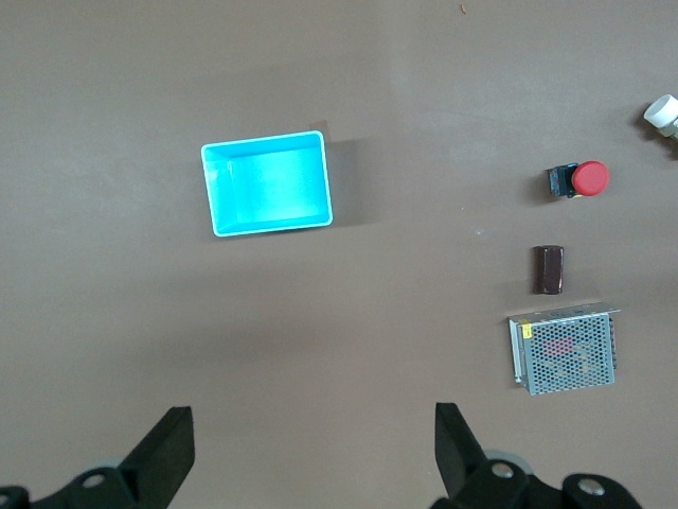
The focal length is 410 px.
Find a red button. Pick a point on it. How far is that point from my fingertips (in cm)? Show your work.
Where the fingertips would meet: pixel (316, 414), depth ≈ 16.4 cm
Red button: pixel (591, 174), depth ≈ 45.4 cm
Forward = object depth - fingertip depth = 45.4 - 16.4 = 29.0 cm
Right of the fingertips ≈ 28.8 cm
Down from the fingertips ≈ -15.7 cm
Straight-line distance = sqrt(forward^2 + right^2 + down^2) = sqrt(29.0^2 + 28.8^2 + (-15.7)^2) = 43.8 cm
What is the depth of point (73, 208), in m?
0.568
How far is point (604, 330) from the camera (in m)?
0.519
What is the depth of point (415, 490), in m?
0.611
